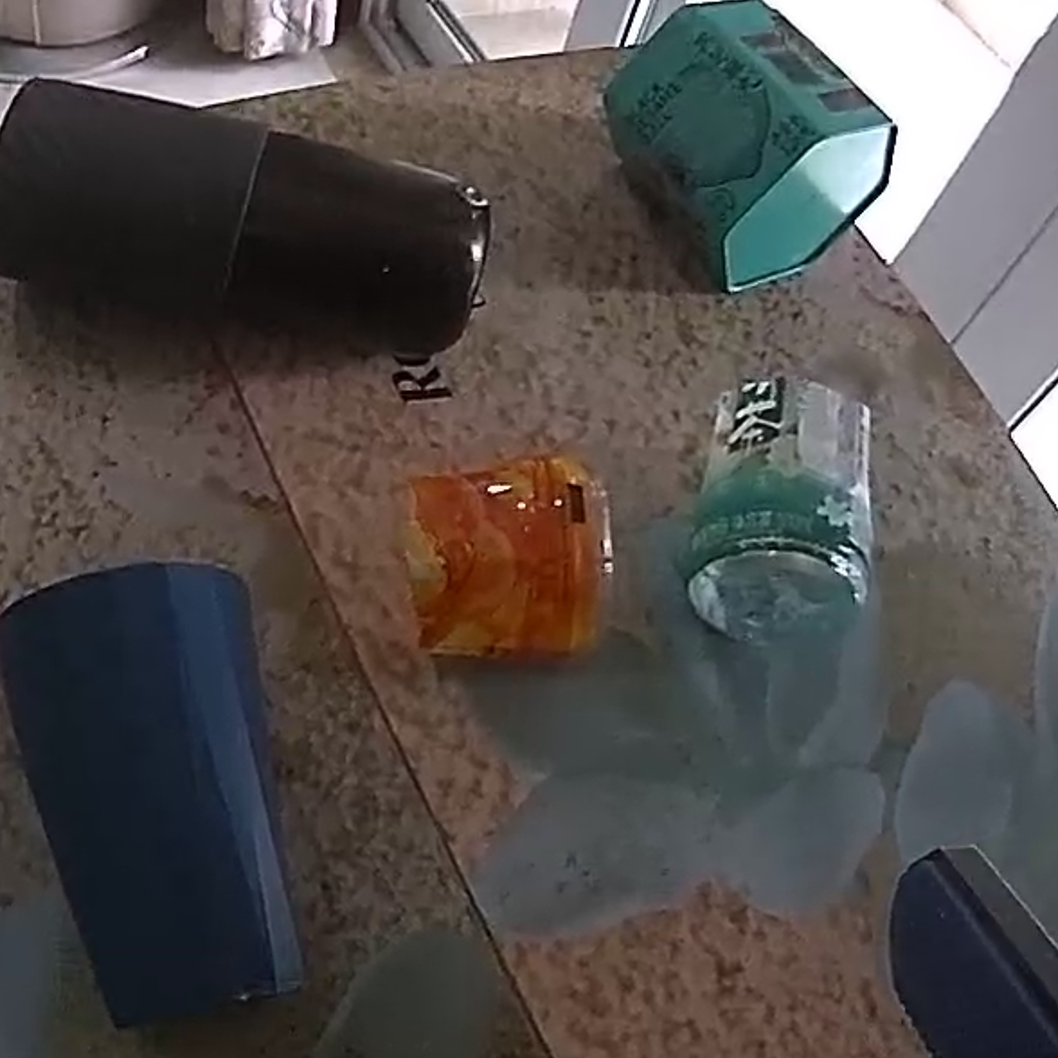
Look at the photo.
Work out the camera-relative left/right, up/down and forward/back move that takes the orange jar at (504, 542) to the spot where the teal hexagonal carton at (735, 121) is. Give it in cm. Roughly is fine. Answer: right: 10 cm / up: 17 cm / forward: 9 cm
Answer up or down. In the frame, which way is the teal hexagonal carton at (735, 121) from the blue cup? Answer: up
Against the blue cup, is the orange jar positioned right or left in this shot? Answer: right
Compared with 2 cm, is the orange jar wider? Answer: yes
